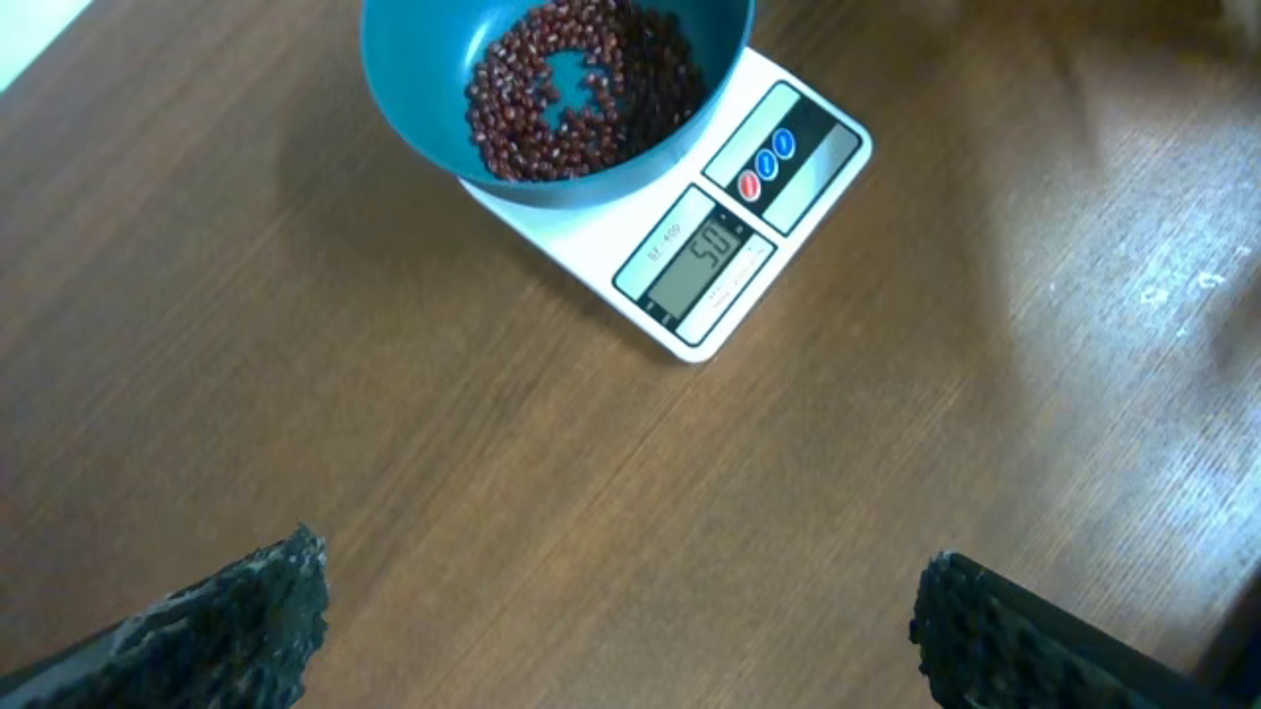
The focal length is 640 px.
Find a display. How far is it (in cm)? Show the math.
Pixel: (712, 247)
Edge pixels: (662, 306), (726, 231)
Apparent size = √((726 - 662)² + (306 - 231)²) = 99 px
True size ≈ 5.0 cm
Depth = focal length · true size / apparent size = 640 · 5.0 / 99 = 32.3 cm
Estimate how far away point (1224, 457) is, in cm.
29.1
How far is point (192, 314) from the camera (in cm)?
37.3
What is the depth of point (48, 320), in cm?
38.5
